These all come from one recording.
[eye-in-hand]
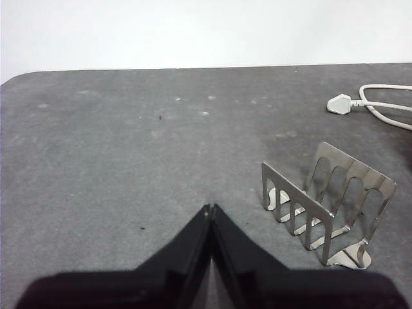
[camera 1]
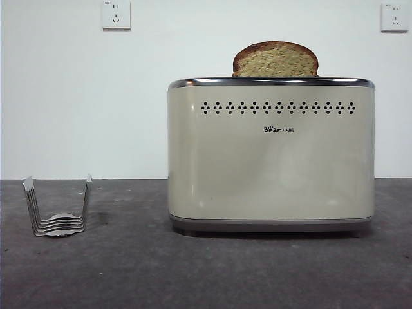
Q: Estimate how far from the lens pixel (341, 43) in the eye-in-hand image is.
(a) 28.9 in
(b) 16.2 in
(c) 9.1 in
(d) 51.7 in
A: a
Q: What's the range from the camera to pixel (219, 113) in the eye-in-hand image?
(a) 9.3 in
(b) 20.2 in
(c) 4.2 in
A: b
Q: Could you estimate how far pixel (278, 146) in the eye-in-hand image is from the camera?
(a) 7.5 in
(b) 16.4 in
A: b
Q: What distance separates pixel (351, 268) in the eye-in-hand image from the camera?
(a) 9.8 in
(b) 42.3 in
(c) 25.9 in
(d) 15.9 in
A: a
